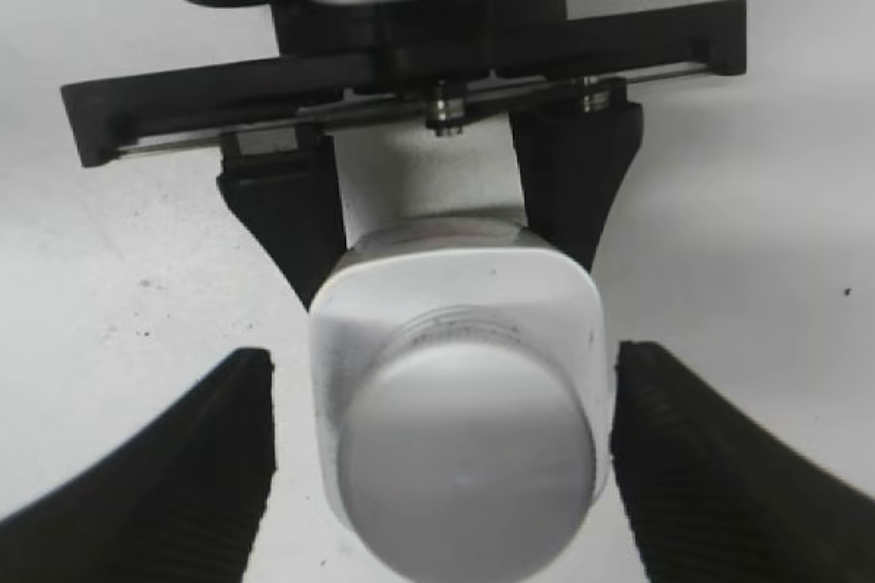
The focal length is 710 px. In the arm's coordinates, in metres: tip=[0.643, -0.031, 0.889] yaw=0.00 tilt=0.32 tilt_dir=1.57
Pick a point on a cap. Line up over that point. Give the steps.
Cap: at (469, 481)
Where the gripper would land: (446, 399)
Gap right in the image: about 0.003 m
Gap up in the image: about -0.006 m
Image right, in the arm's axes = (cos(yaw), sin(yaw)) = (cos(0.00), sin(0.00)) = (1.000, 0.000)
Image up, in the arm's axes = (-sin(yaw), cos(yaw)) = (0.000, 1.000)
Move = gap right * image right + gap up * image up = 0.003 * (1.000, 0.000) + (-0.006) * (0.000, 1.000) = (0.003, -0.006) m
Target = tip + move = (0.643, -0.031) + (0.003, -0.006) = (0.646, -0.037) m
Distance to move = sqrt(0.003^2 + (-0.006)^2) = 0.007 m
Lined up to begin with (within 0.02 m)? 0.007 < 0.02, so yes
